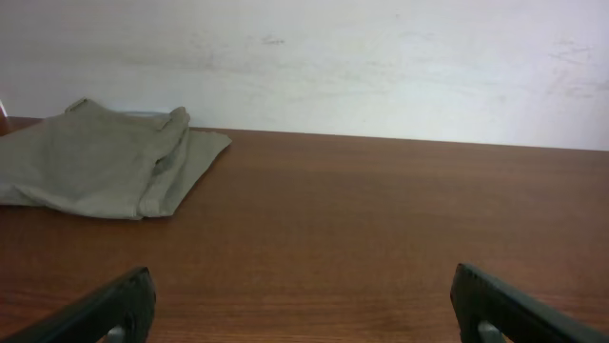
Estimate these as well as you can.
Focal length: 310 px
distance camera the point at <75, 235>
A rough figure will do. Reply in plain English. The camera sees the point at <75, 235> at a depth of 35 cm.
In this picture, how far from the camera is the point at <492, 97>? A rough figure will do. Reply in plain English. The photo places the point at <492, 97> at a depth of 60 cm.
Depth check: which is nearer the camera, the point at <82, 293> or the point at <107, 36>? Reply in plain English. Of the point at <107, 36> and the point at <82, 293>, the one nearer the lens is the point at <82, 293>.
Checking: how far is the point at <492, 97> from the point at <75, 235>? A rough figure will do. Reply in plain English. In the real scene, the point at <492, 97> and the point at <75, 235> are separated by 71 cm, point to point.
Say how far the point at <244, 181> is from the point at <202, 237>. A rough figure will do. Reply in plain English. Straight-line distance, the point at <244, 181> to the point at <202, 237>: 13 cm.
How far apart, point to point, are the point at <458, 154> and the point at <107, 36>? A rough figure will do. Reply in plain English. The direct distance between the point at <458, 154> and the point at <107, 36> works out to 68 cm.
